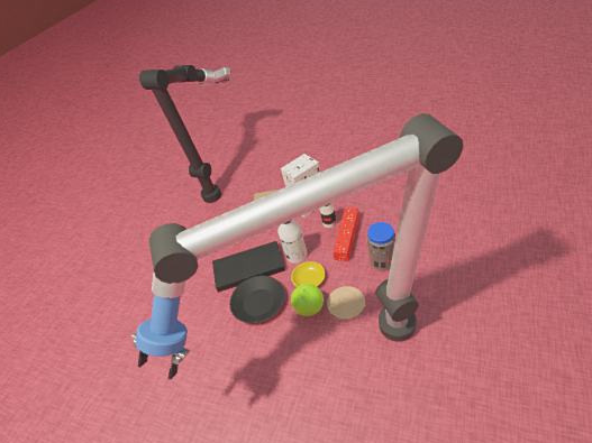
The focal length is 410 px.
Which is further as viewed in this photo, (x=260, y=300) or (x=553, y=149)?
(x=553, y=149)

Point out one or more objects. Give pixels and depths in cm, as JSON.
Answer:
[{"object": "box", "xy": [247, 266], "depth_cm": 119.3}, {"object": "coaster", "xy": [346, 303], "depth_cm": 106.2}, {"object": "bowl", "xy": [308, 274], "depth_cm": 115.4}, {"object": "bottle", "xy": [292, 241], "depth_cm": 112.9}]

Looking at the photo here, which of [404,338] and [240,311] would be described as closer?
[404,338]

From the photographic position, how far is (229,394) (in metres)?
0.96

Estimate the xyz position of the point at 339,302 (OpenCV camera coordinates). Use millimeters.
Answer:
(117, 215, 1068)

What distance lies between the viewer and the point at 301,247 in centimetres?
116.3

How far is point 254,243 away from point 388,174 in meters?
0.72

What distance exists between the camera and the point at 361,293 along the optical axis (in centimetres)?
107.5

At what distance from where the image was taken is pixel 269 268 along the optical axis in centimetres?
117.1

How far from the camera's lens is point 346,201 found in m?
1.34

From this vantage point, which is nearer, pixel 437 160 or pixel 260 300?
pixel 437 160

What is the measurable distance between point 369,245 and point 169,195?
0.84 meters

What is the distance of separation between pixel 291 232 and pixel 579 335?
726 mm

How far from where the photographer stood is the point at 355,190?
0.64 m

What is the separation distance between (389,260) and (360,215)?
0.777 feet

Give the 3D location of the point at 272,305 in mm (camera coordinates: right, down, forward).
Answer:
(-63, 229, 1103)

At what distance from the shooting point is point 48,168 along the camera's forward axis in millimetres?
1851

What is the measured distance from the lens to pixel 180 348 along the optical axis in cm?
71.6
